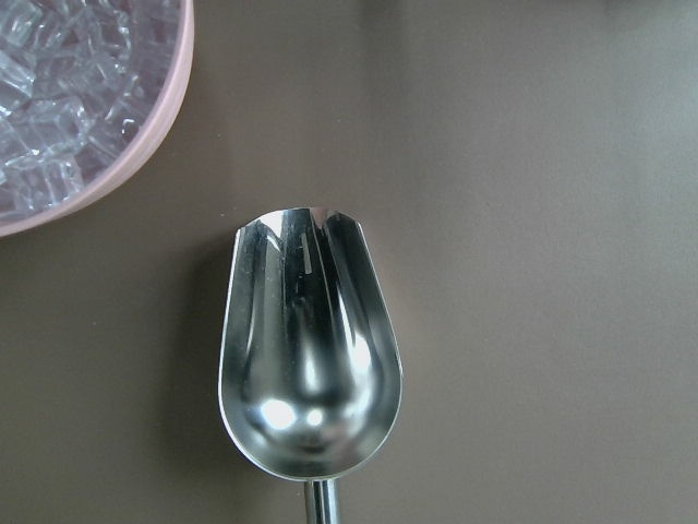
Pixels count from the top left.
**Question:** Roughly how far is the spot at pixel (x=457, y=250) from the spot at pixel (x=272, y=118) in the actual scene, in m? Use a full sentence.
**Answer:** distance from the spot at pixel (x=457, y=250) to the spot at pixel (x=272, y=118) is roughly 0.139 metres

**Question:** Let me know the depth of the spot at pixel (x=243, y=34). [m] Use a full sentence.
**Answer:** Judging by eye, the spot at pixel (x=243, y=34) is 0.301 metres from the camera.

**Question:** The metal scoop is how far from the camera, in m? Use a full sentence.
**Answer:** In this image, the depth of the metal scoop is roughly 0.285 metres.

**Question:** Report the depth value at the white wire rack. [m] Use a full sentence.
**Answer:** I can't answer that: there isn't a white wire rack in the photo.

